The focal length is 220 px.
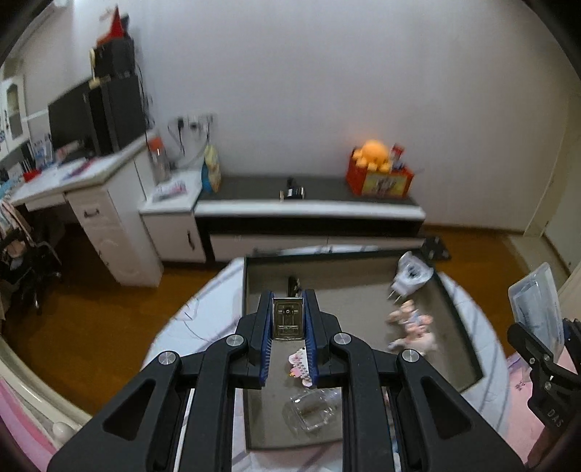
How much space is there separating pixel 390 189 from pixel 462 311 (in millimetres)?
942

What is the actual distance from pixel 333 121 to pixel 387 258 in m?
0.984

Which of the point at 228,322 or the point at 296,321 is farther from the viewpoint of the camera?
the point at 228,322

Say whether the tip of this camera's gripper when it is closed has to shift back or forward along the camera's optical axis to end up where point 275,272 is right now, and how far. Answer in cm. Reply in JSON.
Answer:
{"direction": "forward", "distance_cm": 17.7}

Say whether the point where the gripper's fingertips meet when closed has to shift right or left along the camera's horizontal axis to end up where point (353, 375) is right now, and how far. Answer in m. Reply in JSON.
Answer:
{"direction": "right", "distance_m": 0.020}

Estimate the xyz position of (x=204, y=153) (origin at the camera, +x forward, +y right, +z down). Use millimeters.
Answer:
(1021, -406, -432)

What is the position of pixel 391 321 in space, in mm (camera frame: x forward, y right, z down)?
(274, 149, 116)

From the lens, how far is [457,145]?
1080 mm

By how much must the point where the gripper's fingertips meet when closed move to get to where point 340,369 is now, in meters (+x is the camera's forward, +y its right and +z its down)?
(-0.068, 0.018, 0.008)

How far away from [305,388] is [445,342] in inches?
8.20

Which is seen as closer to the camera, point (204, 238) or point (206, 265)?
point (204, 238)

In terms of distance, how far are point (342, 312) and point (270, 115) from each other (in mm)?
1045

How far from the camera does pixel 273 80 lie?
0.895 meters

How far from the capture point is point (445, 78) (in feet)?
2.595

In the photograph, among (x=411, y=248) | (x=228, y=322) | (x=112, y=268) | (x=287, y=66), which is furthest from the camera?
(x=112, y=268)

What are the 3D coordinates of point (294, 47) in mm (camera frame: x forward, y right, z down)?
(774, 45, -910)

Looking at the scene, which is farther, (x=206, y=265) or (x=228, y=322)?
(x=206, y=265)

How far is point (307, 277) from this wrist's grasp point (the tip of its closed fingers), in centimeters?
19.1

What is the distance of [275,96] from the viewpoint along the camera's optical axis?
0.951m

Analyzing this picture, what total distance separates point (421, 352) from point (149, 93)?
1.440 m

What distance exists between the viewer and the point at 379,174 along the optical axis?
102.6 cm

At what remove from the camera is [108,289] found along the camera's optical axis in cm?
105.0

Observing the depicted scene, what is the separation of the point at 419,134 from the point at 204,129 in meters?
1.236

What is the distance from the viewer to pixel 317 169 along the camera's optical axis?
1.236 meters

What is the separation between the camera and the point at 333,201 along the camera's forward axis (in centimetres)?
106.2

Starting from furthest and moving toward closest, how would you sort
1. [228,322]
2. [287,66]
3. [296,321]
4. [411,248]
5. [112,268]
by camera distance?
[112,268], [287,66], [411,248], [228,322], [296,321]

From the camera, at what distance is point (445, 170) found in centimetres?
121.5
